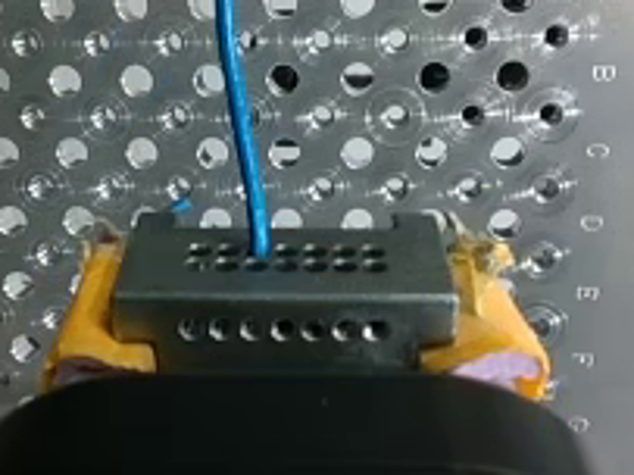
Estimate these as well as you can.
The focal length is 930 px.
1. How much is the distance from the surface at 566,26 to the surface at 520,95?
Approximately 21 millimeters.
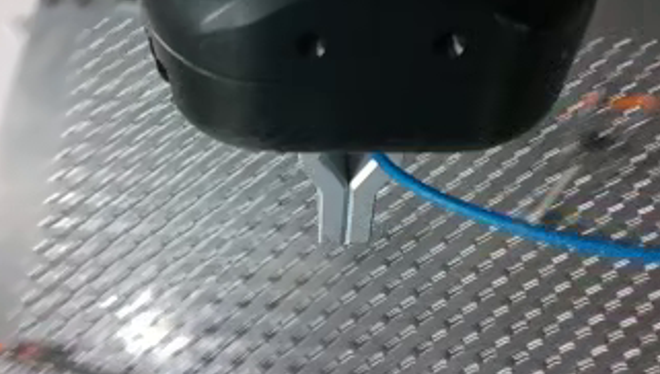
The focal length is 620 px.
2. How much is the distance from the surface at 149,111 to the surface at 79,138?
Approximately 58 millimeters.
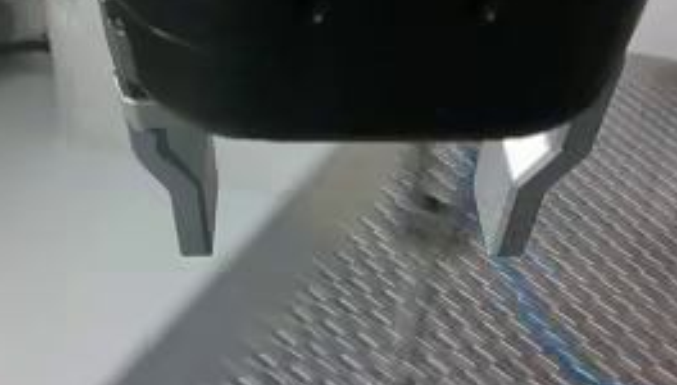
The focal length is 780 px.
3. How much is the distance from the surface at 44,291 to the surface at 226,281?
Approximately 1131 millimeters.
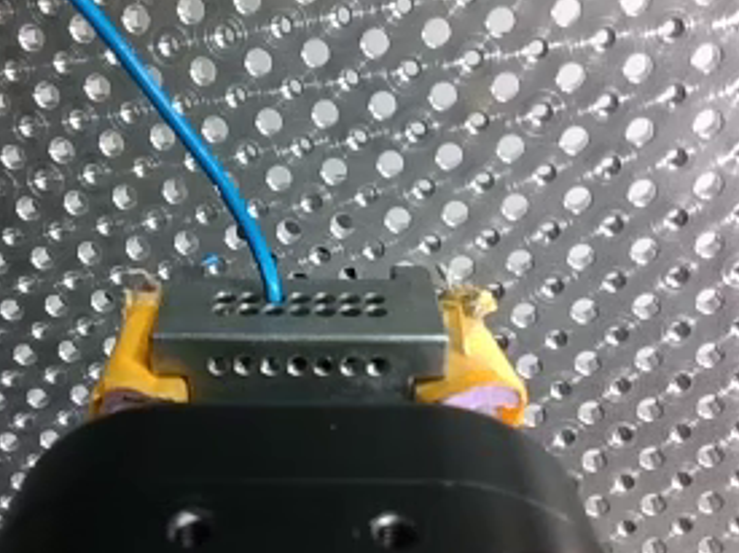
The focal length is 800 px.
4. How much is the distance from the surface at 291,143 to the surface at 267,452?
Approximately 211 millimeters.
